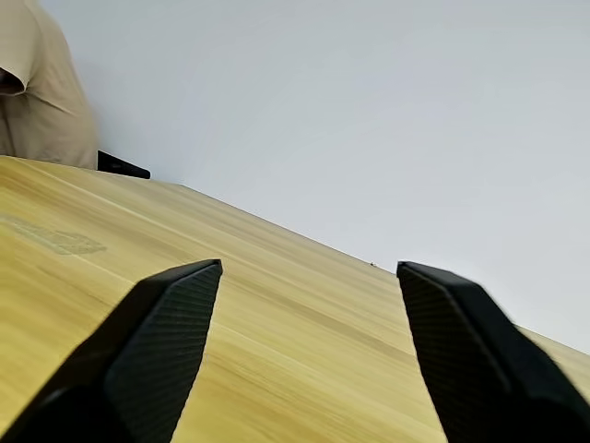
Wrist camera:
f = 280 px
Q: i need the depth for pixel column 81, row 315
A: 20.3 cm.
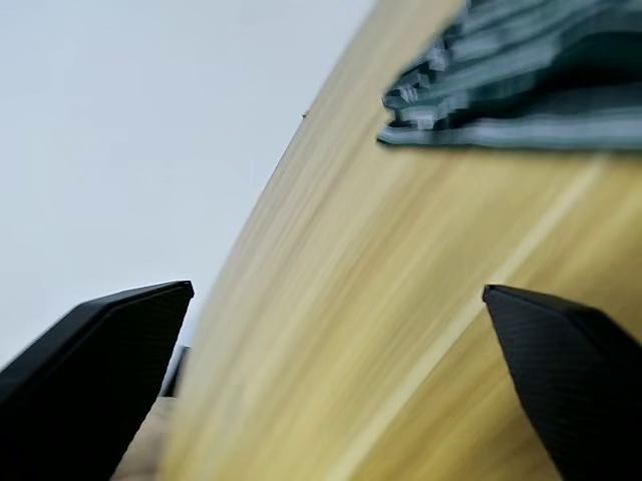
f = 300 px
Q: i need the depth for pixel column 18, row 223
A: 62.0 cm.
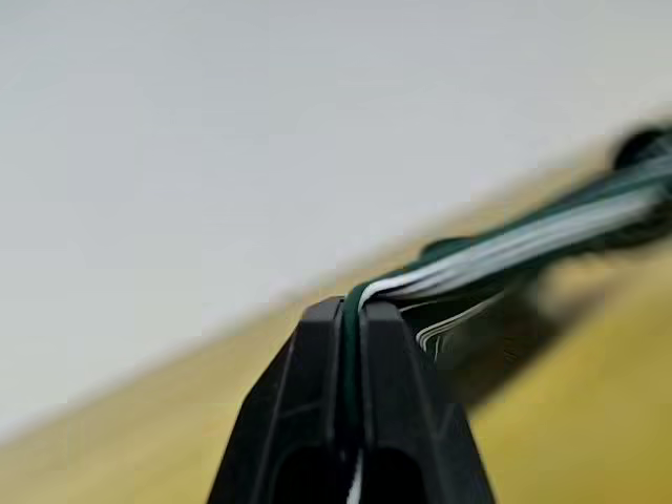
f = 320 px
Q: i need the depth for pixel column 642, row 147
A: 16.8 cm.
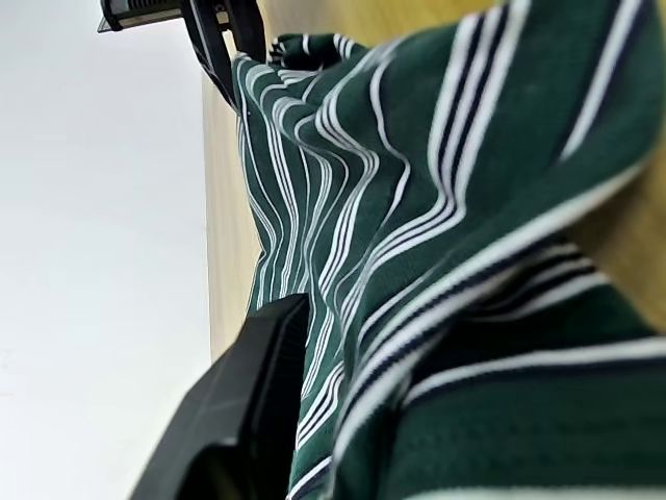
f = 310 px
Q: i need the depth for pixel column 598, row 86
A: 6.3 cm.
